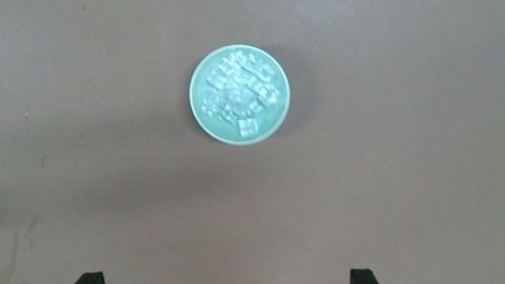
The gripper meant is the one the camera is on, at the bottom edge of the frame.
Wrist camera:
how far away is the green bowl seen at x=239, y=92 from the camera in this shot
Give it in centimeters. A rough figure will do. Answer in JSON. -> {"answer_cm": 58}
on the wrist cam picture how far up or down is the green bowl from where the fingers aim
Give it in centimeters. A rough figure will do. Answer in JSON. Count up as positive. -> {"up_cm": 6}
